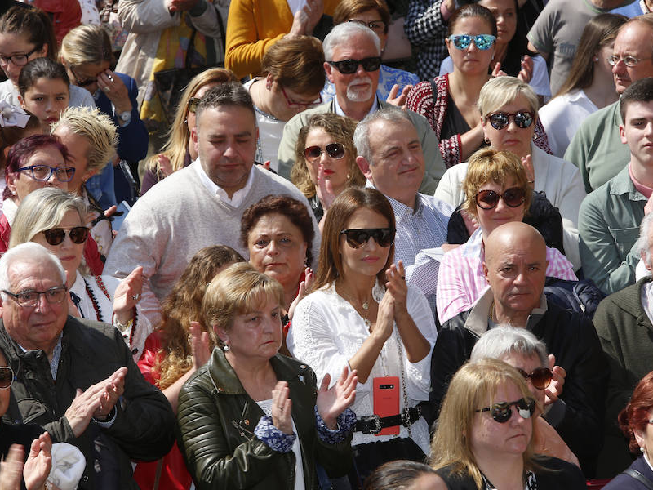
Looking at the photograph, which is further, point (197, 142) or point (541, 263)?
point (197, 142)

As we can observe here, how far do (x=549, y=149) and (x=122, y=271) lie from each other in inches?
169

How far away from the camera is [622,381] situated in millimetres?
11320

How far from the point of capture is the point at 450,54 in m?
16.3

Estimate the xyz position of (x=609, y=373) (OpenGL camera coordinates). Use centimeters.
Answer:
(137, -62, -1106)

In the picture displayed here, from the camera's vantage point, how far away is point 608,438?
11.8 m

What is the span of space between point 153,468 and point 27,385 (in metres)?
1.30

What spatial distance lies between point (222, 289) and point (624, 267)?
353 centimetres

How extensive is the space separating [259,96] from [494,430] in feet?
24.3

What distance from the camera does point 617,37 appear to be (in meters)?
15.7

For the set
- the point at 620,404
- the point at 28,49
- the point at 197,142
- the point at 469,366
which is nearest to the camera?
the point at 469,366

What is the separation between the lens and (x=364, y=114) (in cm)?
1533

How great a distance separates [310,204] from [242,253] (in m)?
1.65

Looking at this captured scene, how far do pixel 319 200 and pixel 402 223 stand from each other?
52.2 inches

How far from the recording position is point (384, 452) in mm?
10452

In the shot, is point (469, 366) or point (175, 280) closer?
point (469, 366)

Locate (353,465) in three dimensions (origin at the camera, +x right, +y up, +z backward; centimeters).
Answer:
(12, -100, -1037)

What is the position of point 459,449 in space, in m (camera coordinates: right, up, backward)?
(0.54, -0.83, -9.23)

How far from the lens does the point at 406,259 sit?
1282 centimetres

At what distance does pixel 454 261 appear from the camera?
466 inches

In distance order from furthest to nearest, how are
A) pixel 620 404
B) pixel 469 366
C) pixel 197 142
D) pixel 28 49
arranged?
pixel 28 49, pixel 197 142, pixel 620 404, pixel 469 366

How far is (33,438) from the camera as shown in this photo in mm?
8701
